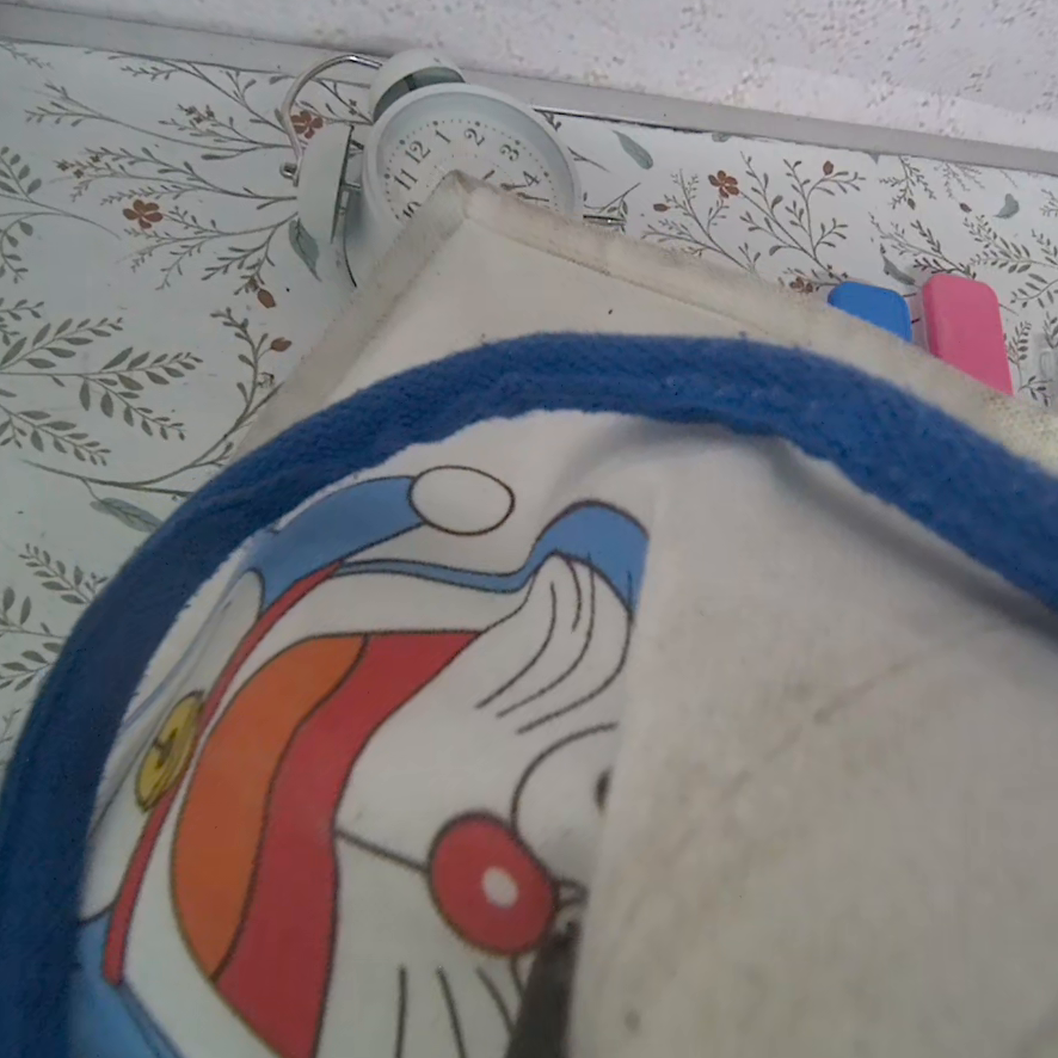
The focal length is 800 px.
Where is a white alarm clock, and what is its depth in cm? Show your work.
Position in the image: (448, 125)
Edges: (298, 191), (541, 118)
Size in pixels = √((541 − 298)² + (191 − 118)²) = 254 px
Real size ≈ 11.9 cm
Distance from the camera = focal length × real size ÷ size in pixels = 800 × 11.9 ÷ 254 = 37.5 cm
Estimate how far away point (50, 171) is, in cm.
36.3
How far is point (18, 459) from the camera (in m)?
0.323
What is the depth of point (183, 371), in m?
0.352
